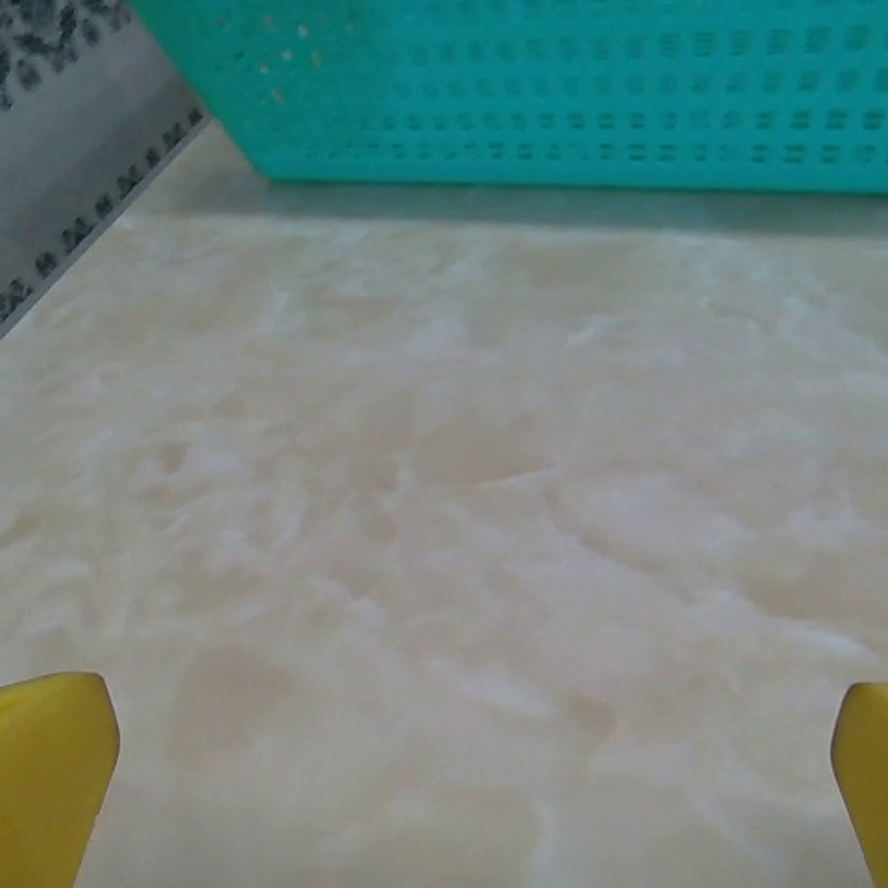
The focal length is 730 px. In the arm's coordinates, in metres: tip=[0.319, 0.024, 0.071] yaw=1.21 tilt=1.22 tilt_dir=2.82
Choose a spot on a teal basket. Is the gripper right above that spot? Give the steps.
Teal basket: at (633, 93)
Spot straight below the gripper: (507, 848)
Offset right in the image ≈ 0.053 m
Offset up in the image ≈ 0.213 m
Image right, in the arm's axes = (cos(yaw), sin(yaw)) = (cos(1.21), sin(1.21)) = (0.353, 0.936)
Image up, in the arm's axes = (-sin(yaw), cos(yaw)) = (-0.936, 0.353)
Move = offset right * image right + offset up * image up = 0.053 * (0.353, 0.936) + 0.213 * (-0.936, 0.353) = (-0.181, 0.125) m
Target = tip + move = (0.319, 0.024) + (-0.181, 0.125) = (0.138, 0.149) m
Length of the move = sqrt((-0.181)^2 + 0.125^2) = 0.220 m
Lined up (within 0.02 m)? 0.220 >= 0.02, so no
